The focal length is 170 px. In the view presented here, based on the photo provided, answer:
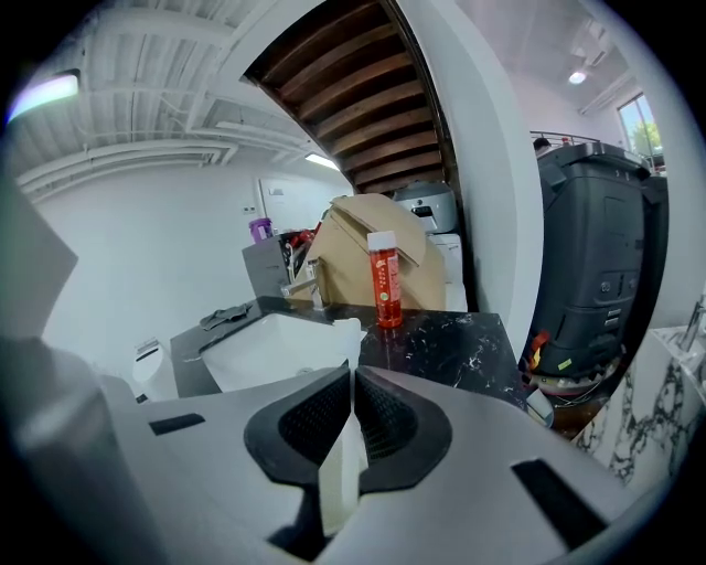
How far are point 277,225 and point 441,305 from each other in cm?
283.1

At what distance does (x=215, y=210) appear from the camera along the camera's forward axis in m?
1.751

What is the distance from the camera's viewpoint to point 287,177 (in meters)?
2.617

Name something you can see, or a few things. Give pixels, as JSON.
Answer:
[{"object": "white toothbrush handle", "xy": [339, 470]}]

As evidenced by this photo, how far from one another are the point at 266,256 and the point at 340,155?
1.625 metres

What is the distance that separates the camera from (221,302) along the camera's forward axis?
1926mm

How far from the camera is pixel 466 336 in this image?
0.904 feet

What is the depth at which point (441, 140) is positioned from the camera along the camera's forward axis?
132.4 centimetres

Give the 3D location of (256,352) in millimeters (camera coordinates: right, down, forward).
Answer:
(-249, 177, 376)

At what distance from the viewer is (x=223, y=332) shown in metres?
0.475

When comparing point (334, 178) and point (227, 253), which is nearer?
point (227, 253)

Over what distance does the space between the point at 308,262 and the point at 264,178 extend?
2.768m

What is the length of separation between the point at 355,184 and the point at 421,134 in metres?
1.084

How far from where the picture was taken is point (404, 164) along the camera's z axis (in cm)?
170.3

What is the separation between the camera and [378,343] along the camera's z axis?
319 millimetres

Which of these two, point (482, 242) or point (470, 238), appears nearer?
point (482, 242)

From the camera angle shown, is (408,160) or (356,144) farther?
(408,160)

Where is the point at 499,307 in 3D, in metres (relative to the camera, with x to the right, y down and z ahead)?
(0.630, 0.102, 0.580)
